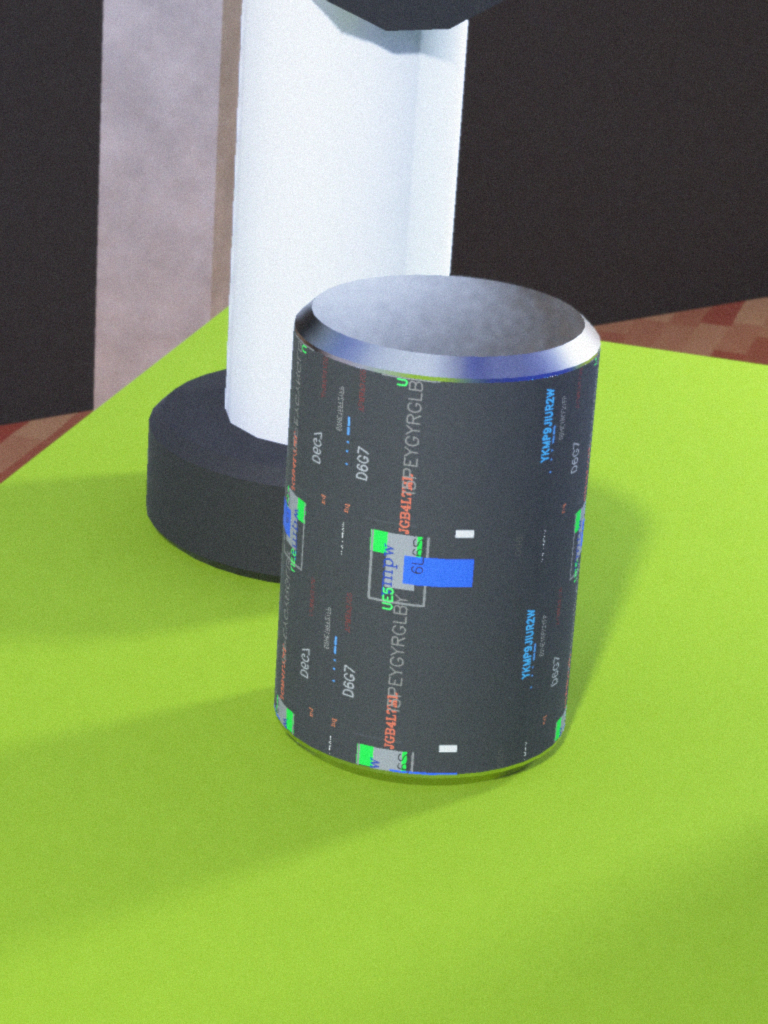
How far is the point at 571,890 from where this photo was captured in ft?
2.04

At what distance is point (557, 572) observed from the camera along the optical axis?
65.7 cm

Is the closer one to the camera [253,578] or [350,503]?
[350,503]

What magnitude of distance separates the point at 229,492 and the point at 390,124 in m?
0.11

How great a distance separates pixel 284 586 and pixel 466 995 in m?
0.13

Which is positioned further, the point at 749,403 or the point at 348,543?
the point at 749,403

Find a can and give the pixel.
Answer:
(433,525)

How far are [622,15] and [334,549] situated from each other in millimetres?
3553

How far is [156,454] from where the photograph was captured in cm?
79.4

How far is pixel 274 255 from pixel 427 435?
15.4 cm

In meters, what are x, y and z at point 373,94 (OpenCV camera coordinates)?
(-0.003, -0.114, 0.745)

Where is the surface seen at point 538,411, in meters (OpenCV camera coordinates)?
(0.036, -0.023, 0.634)

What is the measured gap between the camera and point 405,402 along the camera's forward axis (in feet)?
2.06

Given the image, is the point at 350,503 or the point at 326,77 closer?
the point at 350,503

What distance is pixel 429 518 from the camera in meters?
0.64

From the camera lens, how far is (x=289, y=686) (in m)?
0.67

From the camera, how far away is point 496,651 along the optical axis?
0.65 metres

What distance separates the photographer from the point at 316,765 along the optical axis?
2.206 ft
